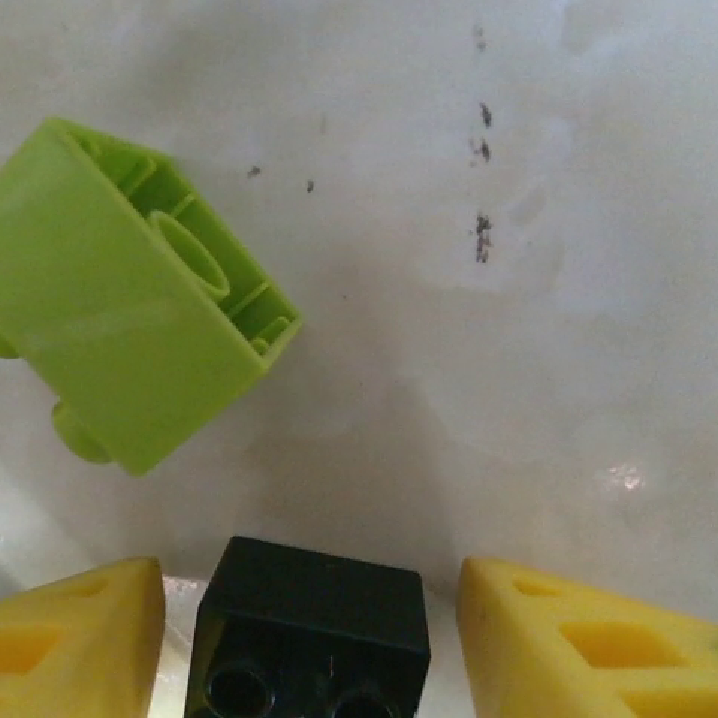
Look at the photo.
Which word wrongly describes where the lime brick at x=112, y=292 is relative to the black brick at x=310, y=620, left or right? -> right
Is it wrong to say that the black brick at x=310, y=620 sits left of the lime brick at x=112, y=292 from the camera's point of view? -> yes
